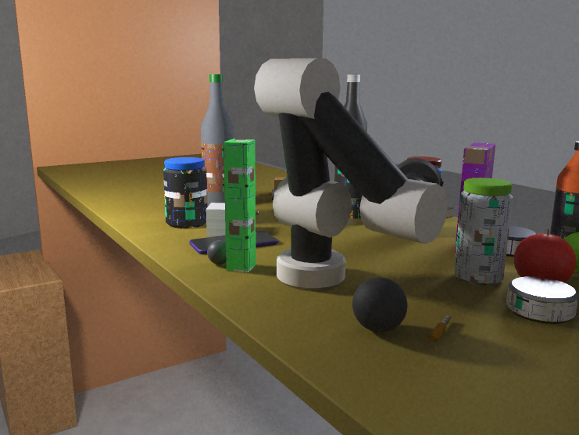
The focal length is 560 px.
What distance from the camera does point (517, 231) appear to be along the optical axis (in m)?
1.001

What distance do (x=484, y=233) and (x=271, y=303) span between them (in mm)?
326

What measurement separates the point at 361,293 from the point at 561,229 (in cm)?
47.4

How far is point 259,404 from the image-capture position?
2.022 meters

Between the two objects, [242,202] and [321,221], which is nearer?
[321,221]

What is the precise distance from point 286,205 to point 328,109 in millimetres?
158

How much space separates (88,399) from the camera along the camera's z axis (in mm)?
2036

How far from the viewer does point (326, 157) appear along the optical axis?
0.799 meters

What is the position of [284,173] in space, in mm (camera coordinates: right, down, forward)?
(-17, -138, 1747)

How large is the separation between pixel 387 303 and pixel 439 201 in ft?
0.576

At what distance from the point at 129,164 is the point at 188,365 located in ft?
2.910

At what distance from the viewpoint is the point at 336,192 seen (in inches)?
31.71

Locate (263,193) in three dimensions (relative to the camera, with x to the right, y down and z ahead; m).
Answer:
(-0.067, -0.062, 1.457)

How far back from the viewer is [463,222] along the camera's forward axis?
83.7 cm

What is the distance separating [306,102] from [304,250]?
221 mm

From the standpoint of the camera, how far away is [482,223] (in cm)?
81.5

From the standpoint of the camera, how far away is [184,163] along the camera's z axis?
109.7 centimetres

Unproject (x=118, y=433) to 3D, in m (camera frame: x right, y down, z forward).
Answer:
(-0.568, 0.717, 1.845)

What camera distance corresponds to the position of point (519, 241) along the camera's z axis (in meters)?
0.965
